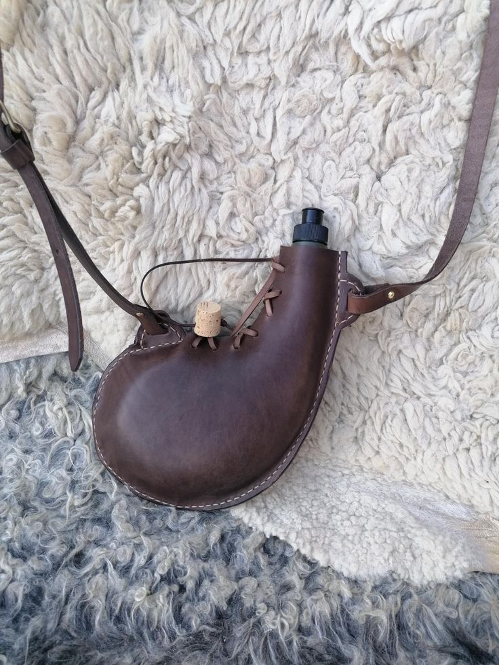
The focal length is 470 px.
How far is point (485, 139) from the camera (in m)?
0.351
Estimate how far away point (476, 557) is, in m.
0.408
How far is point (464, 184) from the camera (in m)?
0.362
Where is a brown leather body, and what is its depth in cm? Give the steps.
Location: (225, 394)
Edges: (121, 480), (351, 287)
Apparent span = sqrt((351 - 121)^2 + (480 - 287)^2) = 300 px
True span: about 24.6 cm
Distance = focal length * true span / apparent span = 470 * 24.6 / 300 = 38.5 cm
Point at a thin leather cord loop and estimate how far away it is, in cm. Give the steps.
Location: (186, 261)
Edges: (143, 299), (270, 258)
Apparent span = sqrt((270 - 143)^2 + (299 - 258)^2) = 133 px
True span: about 11.6 cm
Distance = focal length * true span / apparent span = 470 * 11.6 / 133 = 41.0 cm
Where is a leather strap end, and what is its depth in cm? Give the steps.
Location: (378, 297)
Edges: (346, 308), (418, 285)
Apparent span = sqrt((418 - 346)^2 + (308 - 285)^2) = 76 px
True span: about 5.9 cm
Distance = focal length * true span / apparent span = 470 * 5.9 / 76 = 36.5 cm
